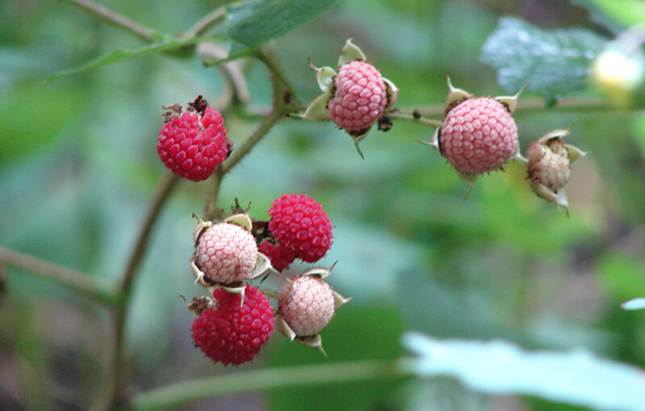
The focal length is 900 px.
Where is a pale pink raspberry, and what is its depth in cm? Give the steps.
Position in the image: (478, 135)
Opposite edges: (442, 154), (512, 118)
Apparent span = √((512 − 442)² + (154 − 118)²) = 79 px
Actual span ≈ 1.3 cm
Distance from the camera = focal length × actual span ÷ apparent span = 900 × 1.3 ÷ 79 = 14.8 cm
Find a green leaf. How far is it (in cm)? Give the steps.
Position in the image: (133, 55)
Opposite edges: (47, 79), (210, 39)
Apparent span = √((210 − 47)² + (79 − 39)²) = 168 px
Actual span ≈ 2.9 cm
Distance from the camera = focal length × actual span ÷ apparent span = 900 × 2.9 ÷ 168 = 15.5 cm
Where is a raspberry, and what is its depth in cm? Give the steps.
Position in the image: (234, 326)
Opposite edges: (201, 349), (268, 303)
Apparent span = √((268 − 201)² + (349 − 303)²) = 81 px
Actual span ≈ 1.4 cm
Distance from the camera = focal length × actual span ÷ apparent span = 900 × 1.4 ÷ 81 = 15.6 cm
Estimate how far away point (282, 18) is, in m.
0.15
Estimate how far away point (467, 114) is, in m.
0.15
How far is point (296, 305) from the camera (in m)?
0.15
